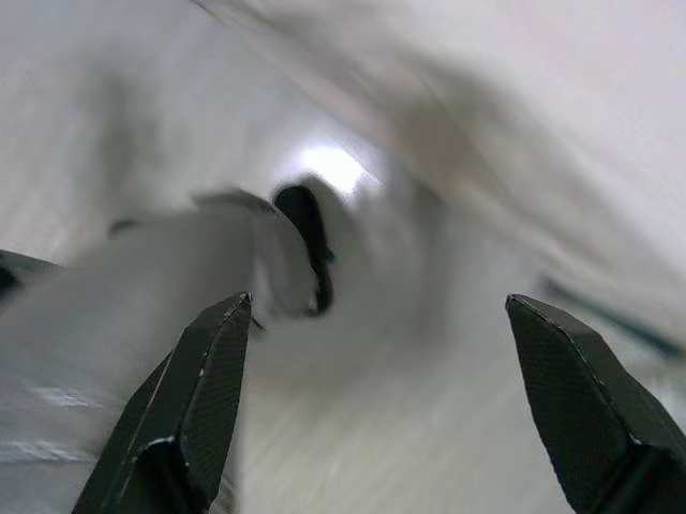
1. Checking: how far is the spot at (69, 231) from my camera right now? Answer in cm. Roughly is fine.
Somewhere near 64 cm.
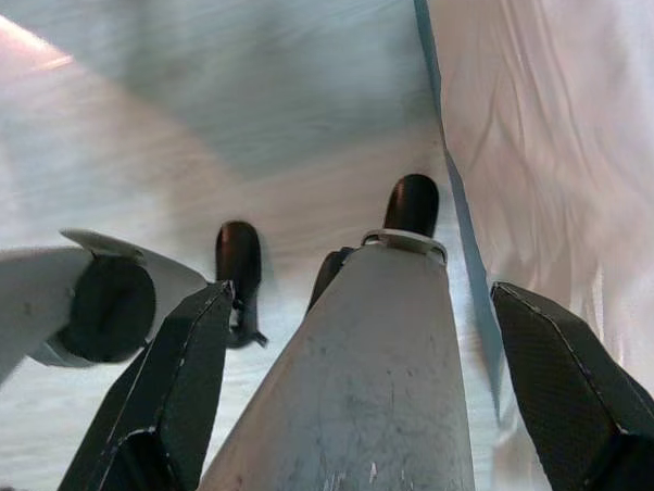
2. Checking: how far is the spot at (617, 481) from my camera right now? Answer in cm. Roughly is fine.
Somewhere near 7 cm.
